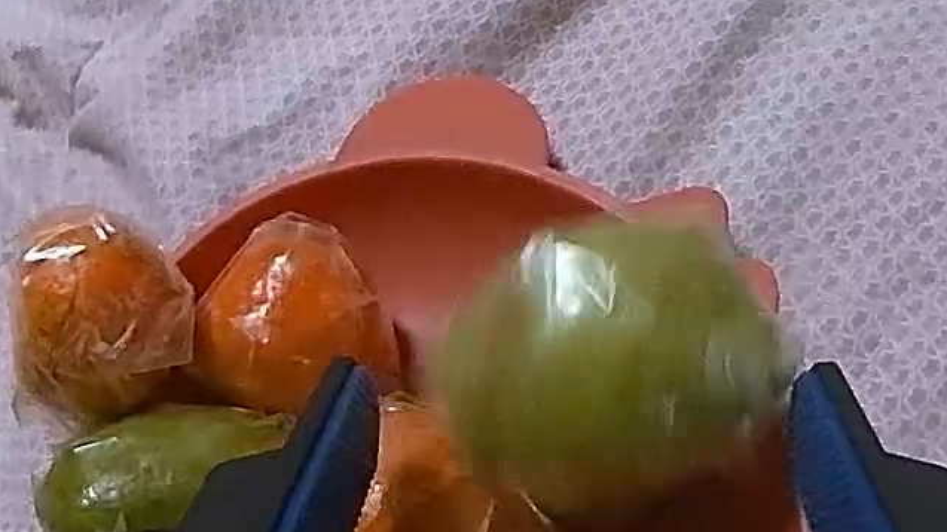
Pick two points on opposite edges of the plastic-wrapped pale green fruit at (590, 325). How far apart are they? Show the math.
Actual size ≈ 3.5 cm
Edge pixels: (546, 231), (667, 491)
Apparent size = √((667 - 546)² + (491 - 231)²) = 287 px
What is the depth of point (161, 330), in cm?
14.8
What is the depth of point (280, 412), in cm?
15.7
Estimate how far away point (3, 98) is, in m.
0.26
